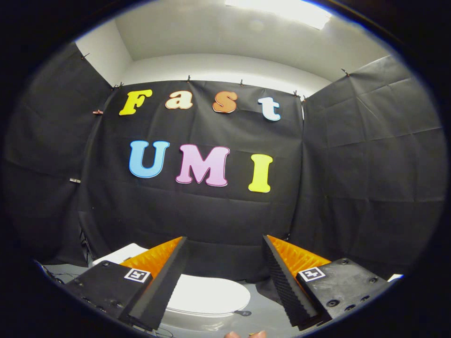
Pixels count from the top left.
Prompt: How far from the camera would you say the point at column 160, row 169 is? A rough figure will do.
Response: 103 cm

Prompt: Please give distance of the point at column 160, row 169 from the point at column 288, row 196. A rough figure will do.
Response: 97 cm

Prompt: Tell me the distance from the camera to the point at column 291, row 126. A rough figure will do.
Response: 114 cm

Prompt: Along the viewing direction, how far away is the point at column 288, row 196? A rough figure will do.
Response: 104 cm

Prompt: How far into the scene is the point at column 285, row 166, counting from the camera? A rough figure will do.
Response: 108 cm

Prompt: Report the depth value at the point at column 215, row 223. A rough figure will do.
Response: 99 cm

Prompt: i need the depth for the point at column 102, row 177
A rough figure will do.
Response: 97 cm

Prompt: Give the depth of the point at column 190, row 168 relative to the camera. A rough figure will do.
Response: 104 cm

